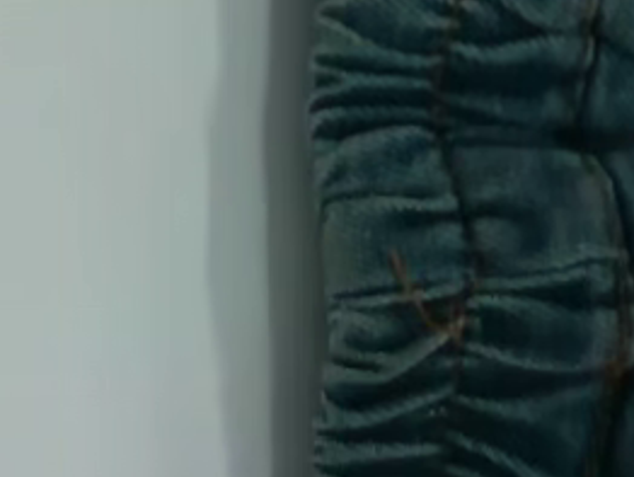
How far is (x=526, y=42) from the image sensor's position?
22.0 centimetres

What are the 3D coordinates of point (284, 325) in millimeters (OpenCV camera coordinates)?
(-4, 12, 203)

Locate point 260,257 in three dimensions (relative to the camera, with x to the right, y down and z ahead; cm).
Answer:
(-0.8, 0.3, 20.2)

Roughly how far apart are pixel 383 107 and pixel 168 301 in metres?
0.043

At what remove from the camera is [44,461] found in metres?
0.182

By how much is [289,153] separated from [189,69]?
1.9cm

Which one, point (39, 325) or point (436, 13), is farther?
point (436, 13)

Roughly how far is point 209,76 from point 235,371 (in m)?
0.040

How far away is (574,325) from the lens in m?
0.208

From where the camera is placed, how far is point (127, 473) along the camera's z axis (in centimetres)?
18.7

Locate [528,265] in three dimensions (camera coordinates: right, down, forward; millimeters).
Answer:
(29, 4, 208)

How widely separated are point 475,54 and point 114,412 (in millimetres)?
75

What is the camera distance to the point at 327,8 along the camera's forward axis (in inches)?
8.25

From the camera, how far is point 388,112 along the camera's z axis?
0.691 feet

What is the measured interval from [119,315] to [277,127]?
3.6 centimetres

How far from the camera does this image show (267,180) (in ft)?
0.668

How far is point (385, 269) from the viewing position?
0.204m

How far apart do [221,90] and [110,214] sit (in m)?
0.025

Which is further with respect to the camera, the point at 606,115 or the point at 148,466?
the point at 606,115

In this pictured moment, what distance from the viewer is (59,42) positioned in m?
0.188
